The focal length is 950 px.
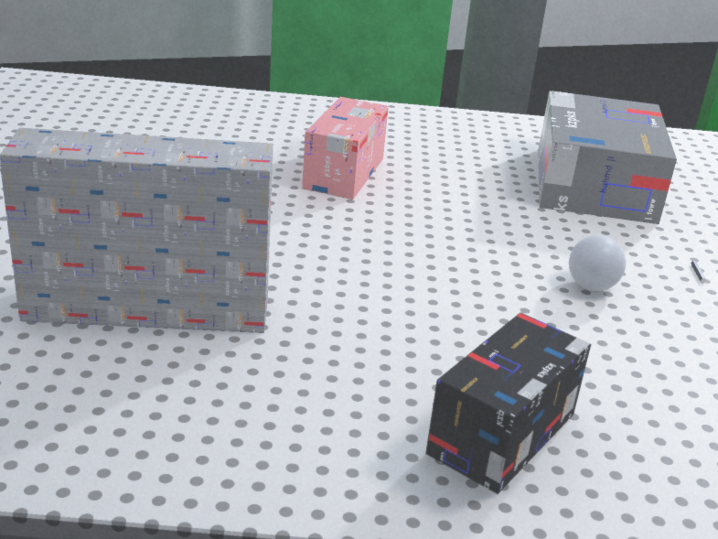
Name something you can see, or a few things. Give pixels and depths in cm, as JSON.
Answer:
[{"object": "box", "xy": [506, 400], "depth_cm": 68.2}]

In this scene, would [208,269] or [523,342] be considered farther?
[208,269]

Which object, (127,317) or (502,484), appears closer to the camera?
(502,484)

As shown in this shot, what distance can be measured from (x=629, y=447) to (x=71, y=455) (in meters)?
0.436

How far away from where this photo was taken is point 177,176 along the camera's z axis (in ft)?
2.544

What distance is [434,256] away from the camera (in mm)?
1005

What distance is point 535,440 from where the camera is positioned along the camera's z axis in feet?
2.394

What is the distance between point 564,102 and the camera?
119.8 cm

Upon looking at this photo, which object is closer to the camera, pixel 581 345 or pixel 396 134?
pixel 581 345

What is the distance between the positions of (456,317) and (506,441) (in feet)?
0.795

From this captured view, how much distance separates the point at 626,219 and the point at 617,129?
11.0 centimetres

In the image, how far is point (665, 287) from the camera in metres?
0.987

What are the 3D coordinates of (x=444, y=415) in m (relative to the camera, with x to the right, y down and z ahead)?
(0.064, 0.109, 0.706)

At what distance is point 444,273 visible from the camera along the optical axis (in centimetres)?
97.7

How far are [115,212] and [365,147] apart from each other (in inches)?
15.38

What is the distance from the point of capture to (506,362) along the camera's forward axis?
28.43 inches

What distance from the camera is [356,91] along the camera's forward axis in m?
2.759

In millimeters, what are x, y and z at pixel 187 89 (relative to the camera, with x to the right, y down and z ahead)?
(-248, -261, 1369)
